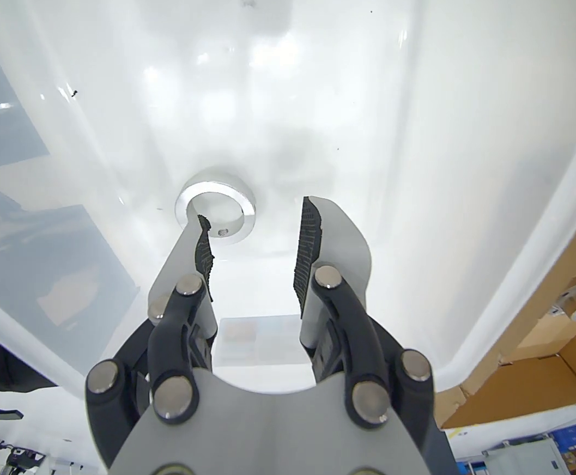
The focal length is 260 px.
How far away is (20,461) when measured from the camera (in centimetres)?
382.1

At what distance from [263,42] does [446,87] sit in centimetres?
9.7

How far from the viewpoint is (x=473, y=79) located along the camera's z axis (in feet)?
0.418

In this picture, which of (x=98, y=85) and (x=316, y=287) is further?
(x=98, y=85)

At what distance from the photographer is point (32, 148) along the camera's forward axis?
0.140 meters

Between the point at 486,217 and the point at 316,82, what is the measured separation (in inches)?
6.24

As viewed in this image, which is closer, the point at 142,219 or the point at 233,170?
the point at 233,170

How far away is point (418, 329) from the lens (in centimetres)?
28.0

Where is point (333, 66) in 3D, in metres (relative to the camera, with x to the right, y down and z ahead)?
(0.022, -0.084, 0.122)

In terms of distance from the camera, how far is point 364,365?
67 millimetres

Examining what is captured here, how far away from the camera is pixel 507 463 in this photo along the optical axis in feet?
13.143

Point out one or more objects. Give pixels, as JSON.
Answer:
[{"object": "shiny silver metal ring", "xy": [189, 197]}]

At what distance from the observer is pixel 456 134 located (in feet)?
0.484

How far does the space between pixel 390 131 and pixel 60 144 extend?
19.2 cm

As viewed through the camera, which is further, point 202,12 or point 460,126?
point 460,126

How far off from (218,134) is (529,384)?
0.478 m

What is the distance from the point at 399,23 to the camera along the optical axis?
0.363 feet

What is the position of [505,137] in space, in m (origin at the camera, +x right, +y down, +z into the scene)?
(0.130, -0.059, 0.149)
